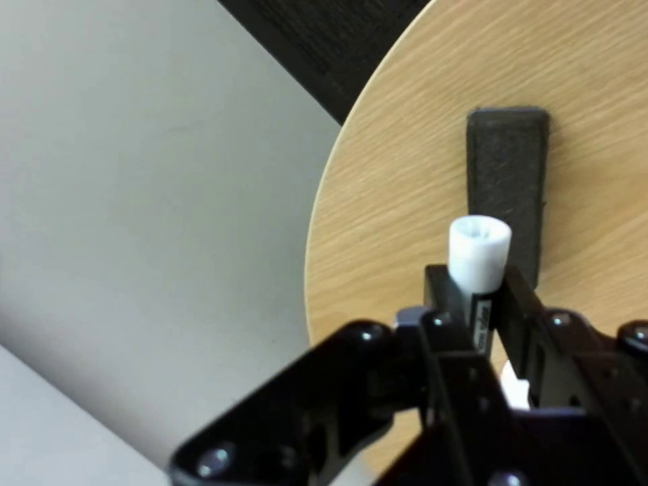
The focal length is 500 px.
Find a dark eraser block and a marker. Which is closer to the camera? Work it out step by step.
Dark eraser block: at (507, 130), depth ≈ 30.1 cm
Marker: at (480, 233), depth ≈ 15.9 cm
Depths: 15.9 < 30.1
Answer: marker
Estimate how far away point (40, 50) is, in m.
0.618
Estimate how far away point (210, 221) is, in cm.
64.5
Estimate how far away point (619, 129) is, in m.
0.306
